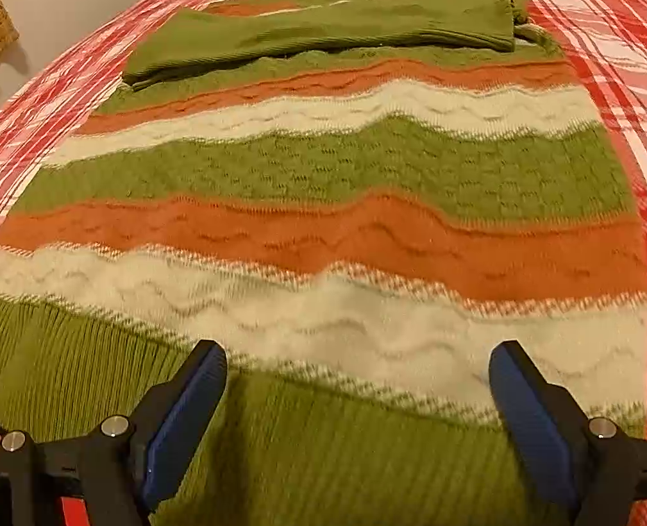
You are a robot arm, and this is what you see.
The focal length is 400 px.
(1) Give a pixel on a ribbed hem, and its distance along the optical axis in mm. Answer "missing" if you can't see it.
Solution: (x=352, y=469), 106 mm
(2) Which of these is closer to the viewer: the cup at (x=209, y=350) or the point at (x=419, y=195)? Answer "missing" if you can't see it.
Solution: missing
(3) Which one is more in the foreground, the point at (x=475, y=370) or the point at (x=508, y=498)?
Solution: point at (x=508, y=498)
(4) distance camera the point at (x=226, y=6)
Report lengths in mm.
Solution: 439
